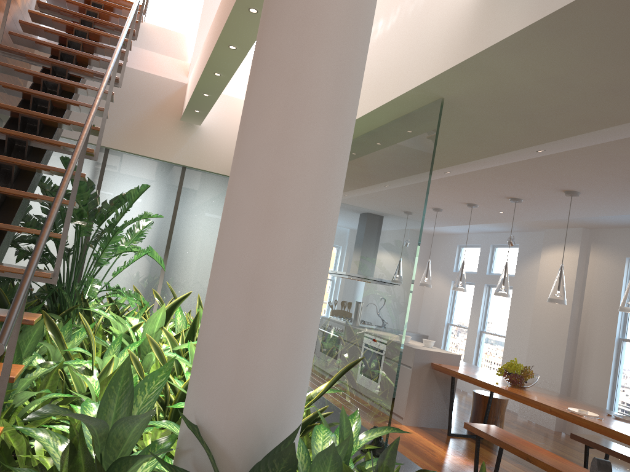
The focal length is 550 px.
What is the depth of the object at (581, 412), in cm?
427.3
